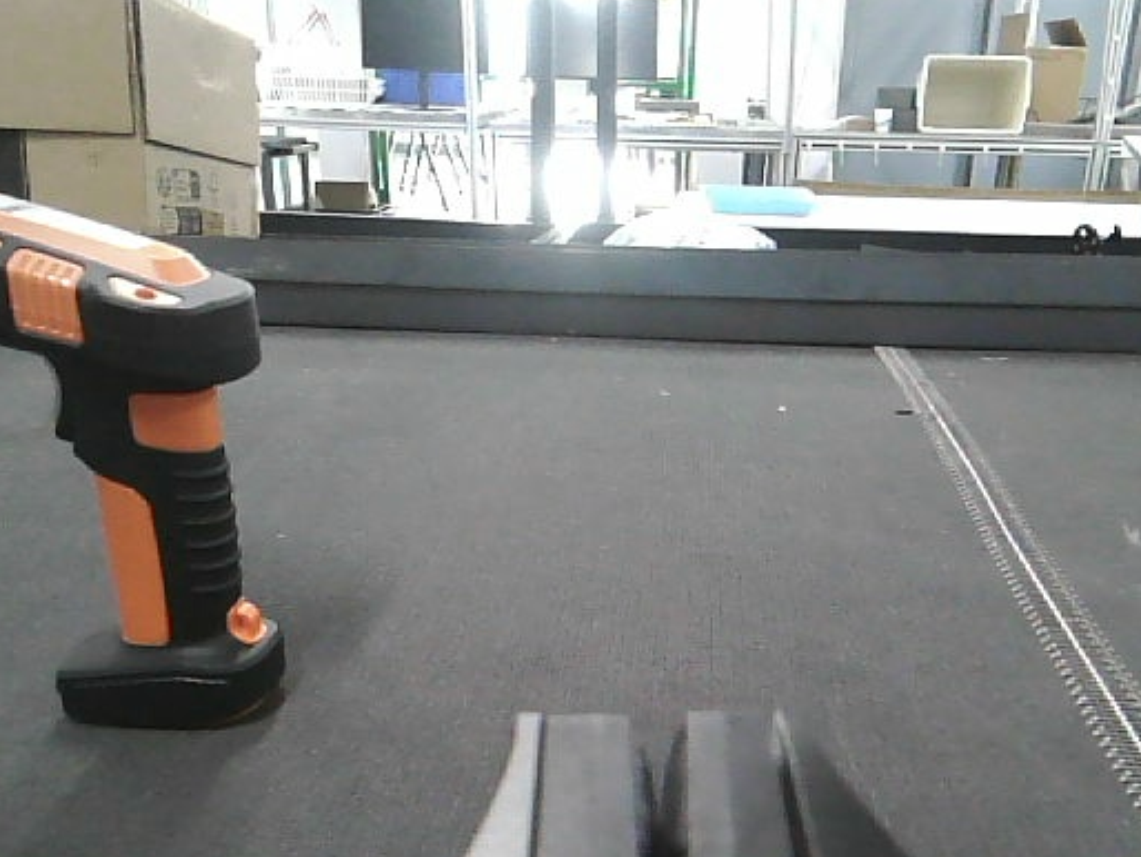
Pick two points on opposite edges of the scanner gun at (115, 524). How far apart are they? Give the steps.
Real size ≈ 18.0 cm
Endpoints: (93, 220), (131, 727)
Apparent size = √((131 − 93)² + (727 − 220)²) = 508 px
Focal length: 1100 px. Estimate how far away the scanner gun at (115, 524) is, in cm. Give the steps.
Depth = focal length × real size / apparent size = 1100 × 18.0 / 508 = 39.0 cm
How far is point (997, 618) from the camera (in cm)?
49.8
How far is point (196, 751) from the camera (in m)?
0.395
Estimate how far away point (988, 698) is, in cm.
43.5
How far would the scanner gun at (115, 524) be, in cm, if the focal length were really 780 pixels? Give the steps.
Depth = focal length × real size / apparent size = 780 × 18.0 / 508 = 27.6 cm
